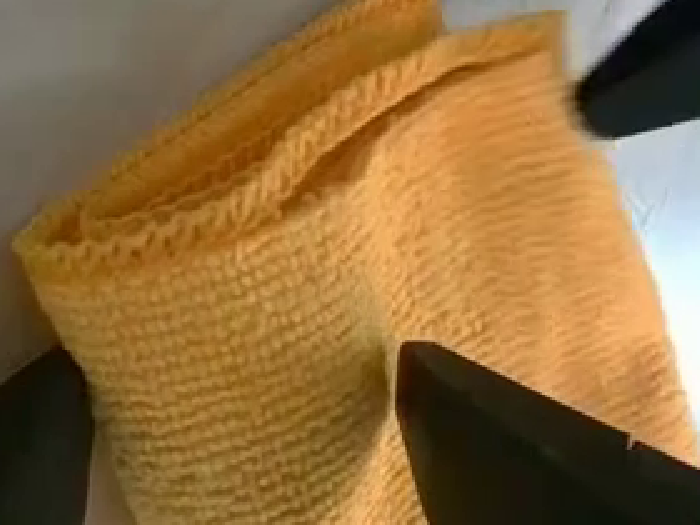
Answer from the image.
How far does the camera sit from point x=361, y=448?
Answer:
~10.9 cm.
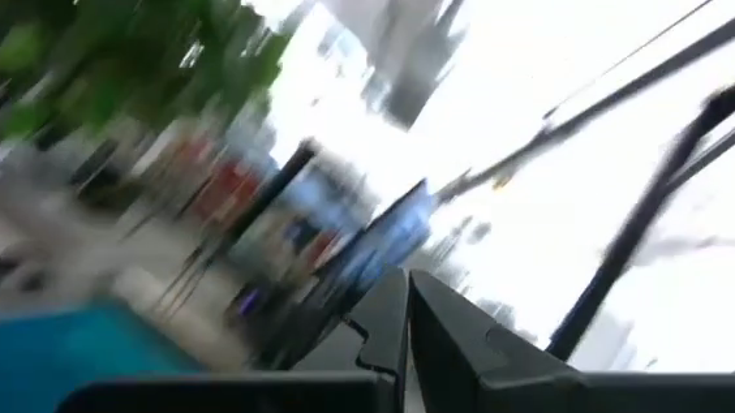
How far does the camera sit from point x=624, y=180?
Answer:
~240.9 cm.
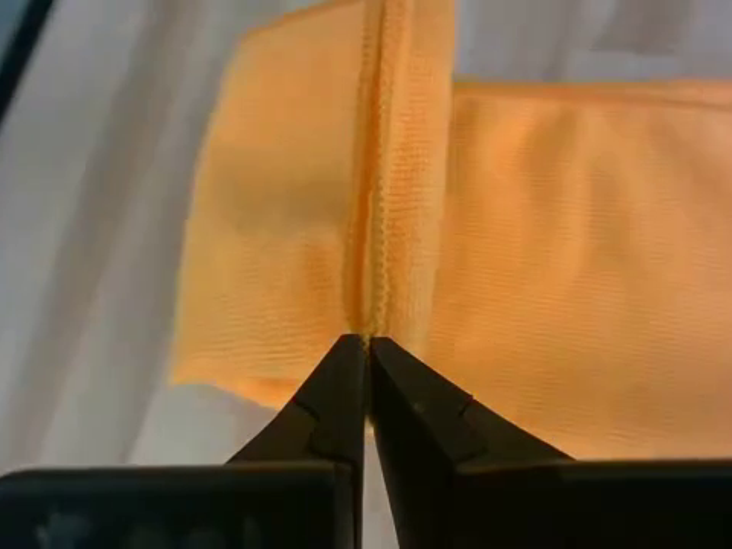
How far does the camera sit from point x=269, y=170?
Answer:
~16.4 cm.
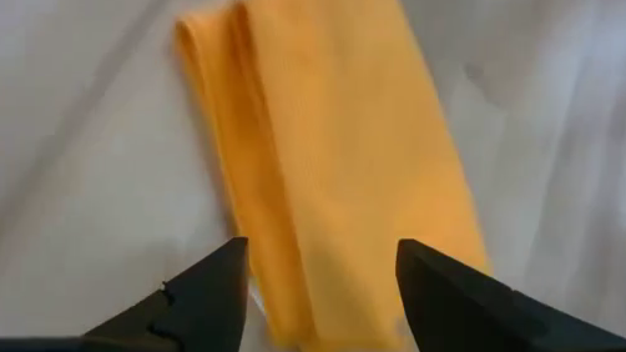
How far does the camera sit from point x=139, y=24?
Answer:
~15.1 cm.
